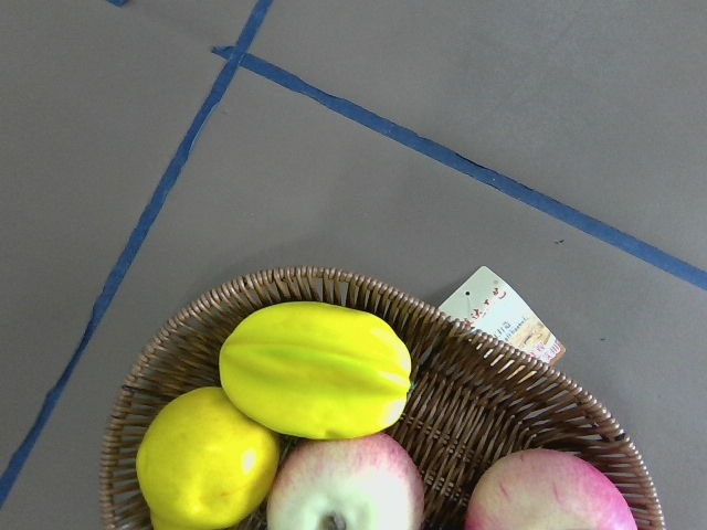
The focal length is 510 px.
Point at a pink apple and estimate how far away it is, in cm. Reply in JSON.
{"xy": [355, 483], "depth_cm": 24.4}
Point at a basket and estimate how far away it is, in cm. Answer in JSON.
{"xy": [484, 402], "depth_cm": 30.5}
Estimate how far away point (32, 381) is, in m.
0.339
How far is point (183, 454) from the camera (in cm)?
24.2
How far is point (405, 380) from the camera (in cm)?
26.8
